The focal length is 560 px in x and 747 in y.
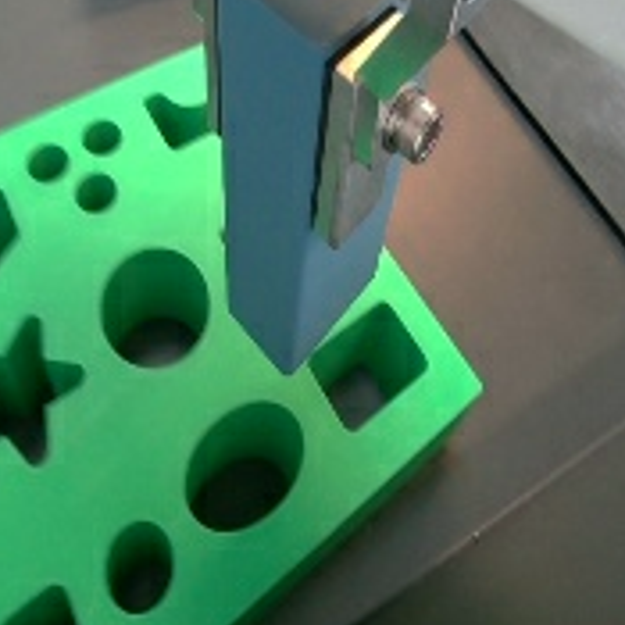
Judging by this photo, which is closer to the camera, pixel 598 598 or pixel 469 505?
pixel 598 598

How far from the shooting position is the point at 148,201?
0.949 feet

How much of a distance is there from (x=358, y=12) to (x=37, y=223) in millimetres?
220

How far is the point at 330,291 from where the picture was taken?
17.5 cm

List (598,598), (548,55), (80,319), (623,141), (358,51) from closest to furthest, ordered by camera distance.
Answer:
(358,51)
(598,598)
(80,319)
(623,141)
(548,55)

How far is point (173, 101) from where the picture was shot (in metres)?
0.323

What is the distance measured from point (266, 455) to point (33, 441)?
118 mm

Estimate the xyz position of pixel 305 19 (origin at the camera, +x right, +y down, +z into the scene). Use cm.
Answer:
(-0.1, -4.3, 10.8)

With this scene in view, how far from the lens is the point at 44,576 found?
0.208 m

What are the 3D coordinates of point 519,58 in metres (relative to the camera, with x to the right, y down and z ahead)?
(0.164, -0.152, 0.454)

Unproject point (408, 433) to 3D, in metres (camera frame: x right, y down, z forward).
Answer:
(0.043, 0.041, 0.262)

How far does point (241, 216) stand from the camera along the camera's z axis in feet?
0.518

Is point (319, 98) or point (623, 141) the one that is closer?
point (319, 98)

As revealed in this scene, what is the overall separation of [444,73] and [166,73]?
0.237 metres

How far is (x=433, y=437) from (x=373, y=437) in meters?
0.029

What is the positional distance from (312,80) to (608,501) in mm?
208

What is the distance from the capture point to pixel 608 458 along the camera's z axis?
30.7 centimetres

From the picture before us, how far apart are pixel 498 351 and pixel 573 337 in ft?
0.172

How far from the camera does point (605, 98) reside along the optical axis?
41.8 cm

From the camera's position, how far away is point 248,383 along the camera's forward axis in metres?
0.257

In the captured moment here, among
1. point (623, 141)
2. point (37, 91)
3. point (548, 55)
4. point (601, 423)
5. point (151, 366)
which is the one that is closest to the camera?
point (151, 366)

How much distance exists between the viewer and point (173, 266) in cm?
28.8

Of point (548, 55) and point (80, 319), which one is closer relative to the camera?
point (80, 319)
